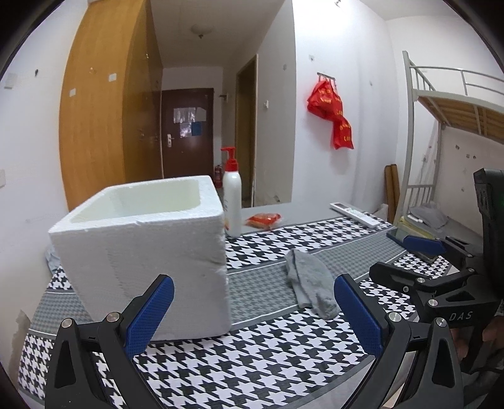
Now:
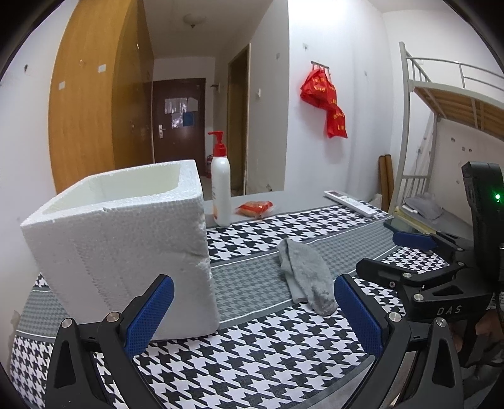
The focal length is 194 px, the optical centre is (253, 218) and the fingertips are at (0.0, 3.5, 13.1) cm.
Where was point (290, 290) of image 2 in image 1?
[296, 296]
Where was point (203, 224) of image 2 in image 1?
[223, 237]
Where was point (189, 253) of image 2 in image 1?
[210, 261]
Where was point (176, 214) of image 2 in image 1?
[202, 228]
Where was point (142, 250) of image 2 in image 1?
[170, 258]
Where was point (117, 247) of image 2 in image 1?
[148, 255]
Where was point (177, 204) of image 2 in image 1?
[203, 220]
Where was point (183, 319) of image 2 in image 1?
[200, 321]
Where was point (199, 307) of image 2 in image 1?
[216, 310]
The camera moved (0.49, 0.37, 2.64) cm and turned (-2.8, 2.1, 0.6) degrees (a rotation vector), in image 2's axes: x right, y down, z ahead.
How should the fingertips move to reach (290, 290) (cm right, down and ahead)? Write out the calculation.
Same point in image 1: (296, 296)
Lens distortion: small
Corrected for the turn = (296, 296) rotated by (2.8, -2.1, -0.6) degrees = (289, 284)
Disparity in y = 284 - 290 = -6 px, too small to triangulate
Depth ≈ 24.8 cm
Right of the camera ≈ 5.0 cm
Down from the camera ≈ 9.7 cm
Offset = (right, down, depth) - fingertips = (5.0, 9.7, 24.8) - (0.0, 3.5, 13.1) = (5.0, 6.2, 11.7) cm
Would closing now pinch that exact spot? no
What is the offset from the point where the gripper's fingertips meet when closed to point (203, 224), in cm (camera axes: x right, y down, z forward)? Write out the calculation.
Same point in image 1: (223, 237)
Lens distortion: too large to triangulate
Depth ≈ 13.6 cm
Right of the camera = (x - centre x) * depth / focal length = (203 - 253) * 13.6 / 194 = -3.5 cm
Down from the camera = (y - centre y) * depth / focal length = (224 - 218) * 13.6 / 194 = 0.4 cm
Offset = (right, down, depth) - fingertips = (-3.5, 0.4, 13.6) - (0.0, 3.5, 13.1) = (-3.5, -3.1, 0.5) cm
Would closing now pinch that exact spot? no
